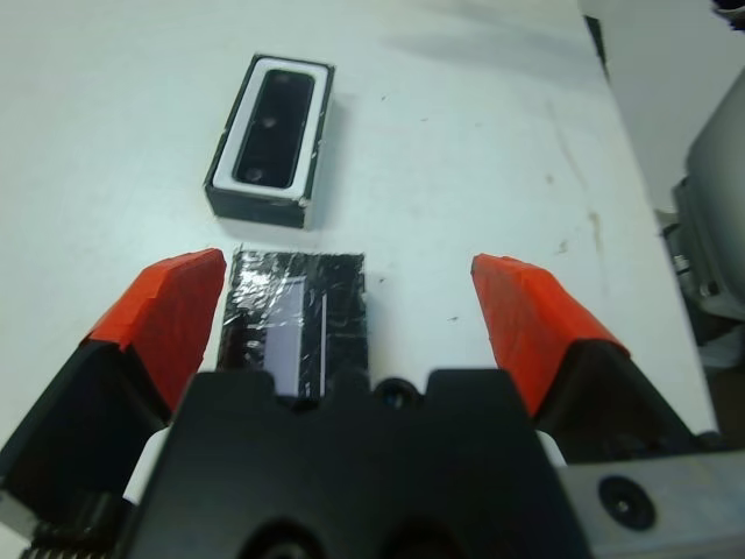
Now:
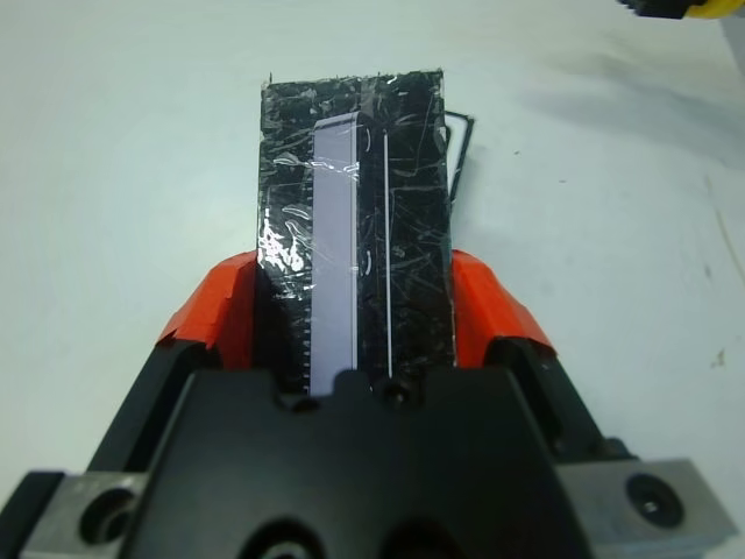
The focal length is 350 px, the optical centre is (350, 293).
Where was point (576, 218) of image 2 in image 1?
[439, 150]
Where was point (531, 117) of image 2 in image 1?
[393, 62]
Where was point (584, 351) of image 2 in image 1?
[452, 262]
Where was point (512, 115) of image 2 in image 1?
[376, 62]
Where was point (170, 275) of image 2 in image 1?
[43, 260]
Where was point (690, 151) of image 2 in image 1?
[534, 79]
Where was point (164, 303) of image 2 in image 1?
[41, 288]
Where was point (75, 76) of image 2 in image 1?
out of view
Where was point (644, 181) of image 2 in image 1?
[495, 110]
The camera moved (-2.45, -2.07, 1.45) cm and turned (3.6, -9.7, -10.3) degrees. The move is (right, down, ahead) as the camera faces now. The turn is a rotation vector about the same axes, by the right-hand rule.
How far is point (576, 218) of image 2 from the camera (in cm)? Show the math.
Match in image 1: (439, 150)
Lens distortion: small
Without the rotation = (439, 150) rotated by (-3.6, 9.7, 10.3) degrees = (526, 191)
Parallax in x = 526 − 576 = -50 px
Pixels from centre = 526 − 350 = 176 px
Depth = (focal length × move right − pixels from centre × move ahead) ÷ parallax = (350 × (-2.45) − 176 × 1.45) ÷ (-50) = (-857.5 − 255.2) ÷ (-50) = -1112.7 ÷ (-50) = 22.3 cm
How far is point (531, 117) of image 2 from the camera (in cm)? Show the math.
Match in image 1: (393, 62)
Lens distortion: small
Without the rotation = (393, 62) rotated by (-3.6, 9.7, 10.3) degrees = (492, 99)
Parallax in x = 492 − 531 = -39 px
Pixels from centre = 492 − 350 = 142 px
Depth = (focal length × move right − pixels from centre × move ahead) ÷ parallax = (350 × (-2.45) − 142 × 1.45) ÷ (-39) = (-857.5 − 205.9) ÷ (-39) = -1063.4 ÷ (-39) = 27.3 cm
